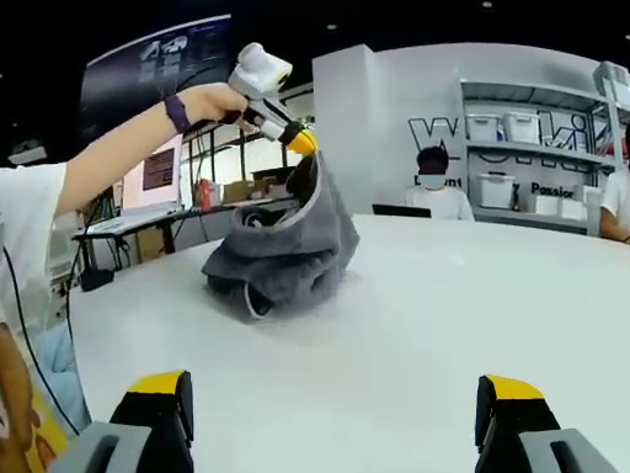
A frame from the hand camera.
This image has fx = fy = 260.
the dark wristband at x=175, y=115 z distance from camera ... 12.2 in
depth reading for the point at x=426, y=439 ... 4.9 in
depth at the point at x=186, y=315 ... 13.2 in
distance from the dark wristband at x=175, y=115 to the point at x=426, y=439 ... 18.2 in
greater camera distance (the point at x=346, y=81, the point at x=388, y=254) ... The point at x=346, y=81
